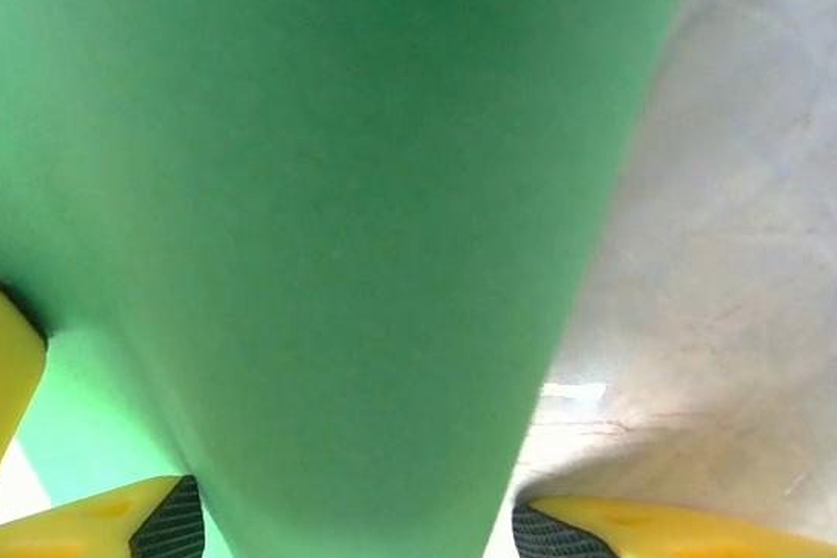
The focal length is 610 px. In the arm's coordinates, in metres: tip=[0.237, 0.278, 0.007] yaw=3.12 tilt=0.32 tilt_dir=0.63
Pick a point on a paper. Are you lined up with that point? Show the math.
Paper: pixel (312, 213)
Spot straight below the gripper: (373, 504)
Offset right in the picture ~ -0.005 m
Offset up in the picture ~ 0.054 m
Picture right, in the arm's axes = (cos(yaw), sin(yaw)) = (cos(3.12), sin(3.12)) = (-1.000, 0.022)
Picture up, in the arm's axes = (-sin(yaw), cos(yaw)) = (-0.022, -1.000)
Move = offset right * picture right + offset up * picture up = -0.005 * (-1.000, 0.022) + 0.054 * (-0.022, -1.000) = (0.004, -0.054) m
New position = tip + move = (0.237, 0.278) + (0.004, -0.054) = (0.241, 0.224) m
Length of the move = sqrt(0.004**2 + (-0.054)**2) = 0.054 m
Lined up (within 0.02 m)? 0.054 >= 0.02, so no
